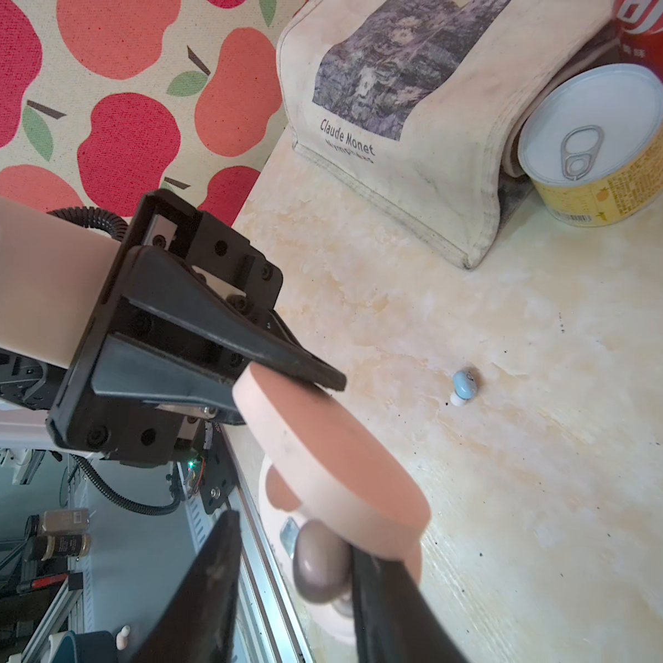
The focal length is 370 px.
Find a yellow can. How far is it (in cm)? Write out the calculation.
Position in the image: (595, 148)
Edge pixels: (565, 81), (642, 207)
Size in pixels = sqrt((642 - 565)^2 + (207 - 81)^2) = 148 px
Actual size: about 9.3 cm
Distance from the camera = focal length * actual size / size in pixels = 370 * 9.3 / 148 = 23.3 cm
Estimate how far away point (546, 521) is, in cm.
24.6
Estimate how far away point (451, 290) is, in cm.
33.6
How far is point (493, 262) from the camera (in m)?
0.314
